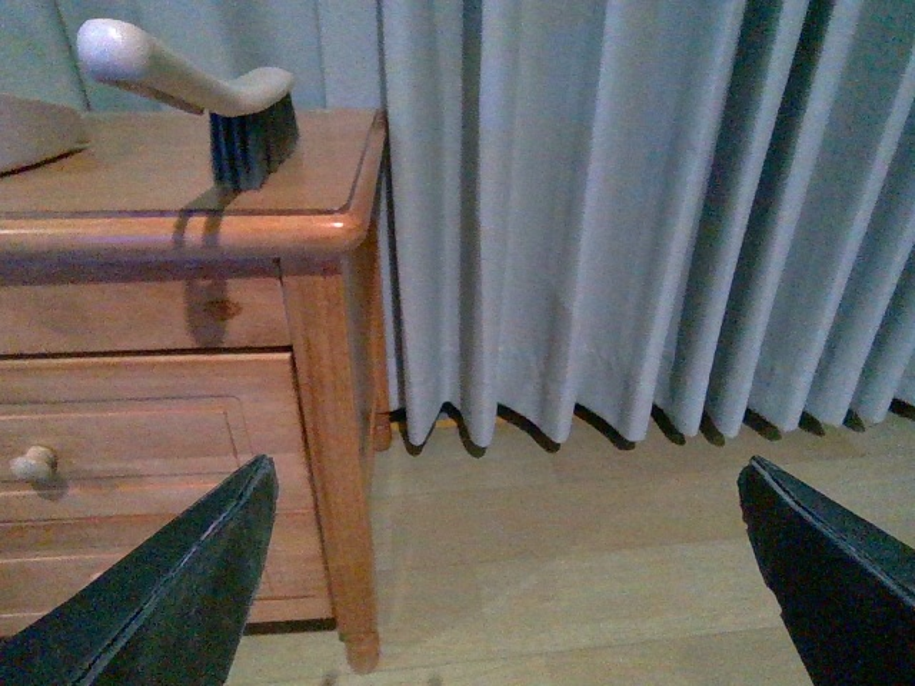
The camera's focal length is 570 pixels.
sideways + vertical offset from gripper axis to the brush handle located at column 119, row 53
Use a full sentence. The horizontal and vertical correction to target the brush handle located at column 119, row 53 is 14.9 cm left and 5.9 cm up.
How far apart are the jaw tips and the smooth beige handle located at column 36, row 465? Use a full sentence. The distance from the fingertips to the smooth beige handle located at column 36, row 465 is 43.1 cm.
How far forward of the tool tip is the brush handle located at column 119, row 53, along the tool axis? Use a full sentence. The approach depth from the fingertips to the brush handle located at column 119, row 53 is about 18.8 cm.
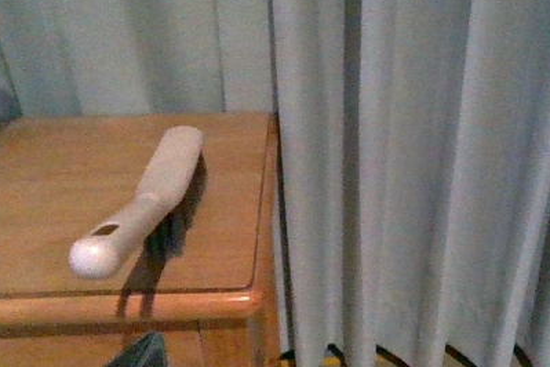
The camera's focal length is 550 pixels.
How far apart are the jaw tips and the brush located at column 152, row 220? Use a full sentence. The distance from the fingertips to the brush located at column 152, row 220 is 32.1 cm.
